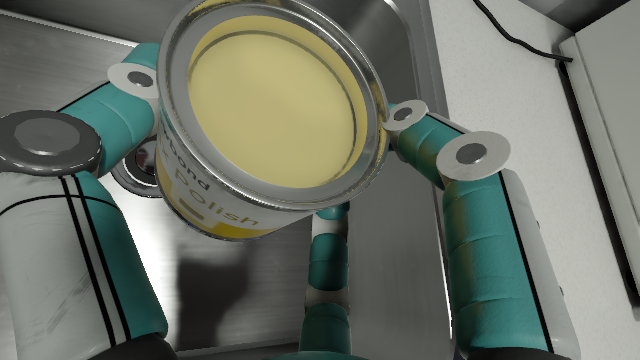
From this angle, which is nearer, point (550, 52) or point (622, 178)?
point (622, 178)

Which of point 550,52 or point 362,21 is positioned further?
point 550,52

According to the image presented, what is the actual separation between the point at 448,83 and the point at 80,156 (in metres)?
0.351

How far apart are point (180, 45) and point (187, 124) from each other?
0.024m

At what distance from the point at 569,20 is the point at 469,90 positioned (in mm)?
360

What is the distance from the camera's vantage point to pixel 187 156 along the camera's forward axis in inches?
3.13

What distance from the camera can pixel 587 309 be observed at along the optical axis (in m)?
0.336

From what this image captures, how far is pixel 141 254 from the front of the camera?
31.2 centimetres

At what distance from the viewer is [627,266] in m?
0.402

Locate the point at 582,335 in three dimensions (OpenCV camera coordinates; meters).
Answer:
(0.271, 0.161, 0.319)

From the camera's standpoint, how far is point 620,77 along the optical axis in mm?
404

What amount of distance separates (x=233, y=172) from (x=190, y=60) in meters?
0.034

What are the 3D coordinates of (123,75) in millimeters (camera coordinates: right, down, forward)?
(-56, -30, 87)

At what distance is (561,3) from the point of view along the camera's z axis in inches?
19.67

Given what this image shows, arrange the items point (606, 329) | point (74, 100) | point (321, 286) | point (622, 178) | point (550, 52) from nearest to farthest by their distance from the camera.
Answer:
point (74, 100) → point (321, 286) → point (606, 329) → point (622, 178) → point (550, 52)

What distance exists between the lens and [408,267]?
29.3 cm

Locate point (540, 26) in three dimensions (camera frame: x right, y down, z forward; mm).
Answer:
(356, -248, 499)

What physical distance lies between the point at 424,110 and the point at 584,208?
0.427 meters

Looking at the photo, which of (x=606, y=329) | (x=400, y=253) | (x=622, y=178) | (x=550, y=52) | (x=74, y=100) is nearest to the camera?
(x=74, y=100)

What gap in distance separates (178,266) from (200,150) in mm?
289

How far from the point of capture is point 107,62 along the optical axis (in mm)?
350

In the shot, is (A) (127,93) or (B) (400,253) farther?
(B) (400,253)

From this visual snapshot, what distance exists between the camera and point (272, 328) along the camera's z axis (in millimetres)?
348
